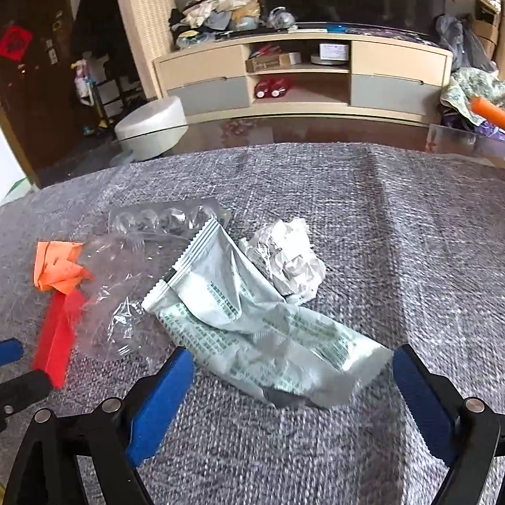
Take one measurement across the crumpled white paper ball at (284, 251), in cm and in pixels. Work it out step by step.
Actual span ≈ 5.0 cm
Endpoints: (266, 225), (315, 296)
Span in the image = √((315 - 266)² + (296 - 225)²) = 86 px
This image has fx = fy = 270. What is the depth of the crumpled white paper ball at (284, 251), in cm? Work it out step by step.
Distance = focal length · actual span / span in the image = 270 · 5.0 / 86 = 15.7 cm
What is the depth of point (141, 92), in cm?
137.7
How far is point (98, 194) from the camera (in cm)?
26.5
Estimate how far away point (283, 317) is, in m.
0.141
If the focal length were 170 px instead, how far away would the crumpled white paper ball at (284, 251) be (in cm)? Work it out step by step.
Distance = focal length · actual span / span in the image = 170 · 5.0 / 86 = 9.9 cm
